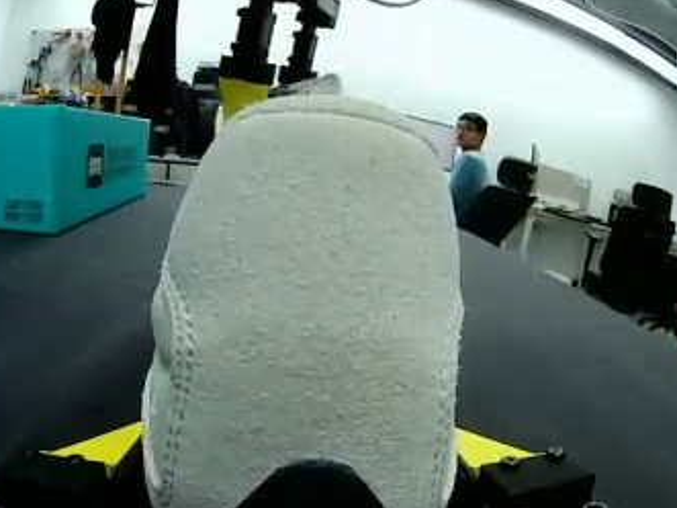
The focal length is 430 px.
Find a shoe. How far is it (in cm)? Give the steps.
Location: (301, 275)
Edges: (152, 328), (459, 339)
Apparent span = √((459 − 152)² + (339 − 328)²) = 307 px
Actual span ≈ 5.7 cm
Depth = focal length × actual span ÷ apparent span = 430 × 5.7 ÷ 307 = 8.0 cm
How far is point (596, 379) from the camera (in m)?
0.247
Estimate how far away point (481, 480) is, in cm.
7.6
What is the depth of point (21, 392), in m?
0.161
